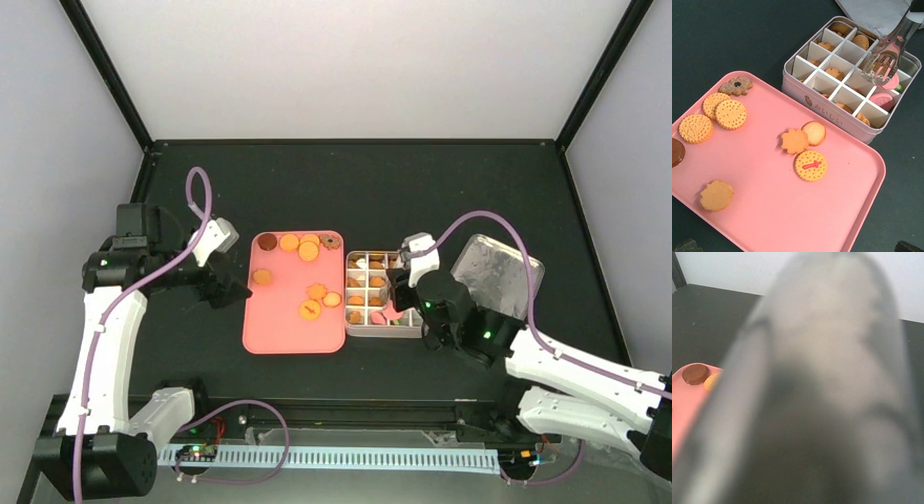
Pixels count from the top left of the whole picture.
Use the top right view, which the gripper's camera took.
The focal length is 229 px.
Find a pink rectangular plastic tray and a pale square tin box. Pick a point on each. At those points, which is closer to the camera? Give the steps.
Pink rectangular plastic tray: at (781, 209), depth ≈ 31.1 cm
Pale square tin box: at (823, 108), depth ≈ 35.7 cm
Depths: 31.1 < 35.7
Answer: pink rectangular plastic tray
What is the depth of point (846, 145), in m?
0.364
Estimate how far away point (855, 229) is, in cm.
30.2
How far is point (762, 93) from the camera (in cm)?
39.1
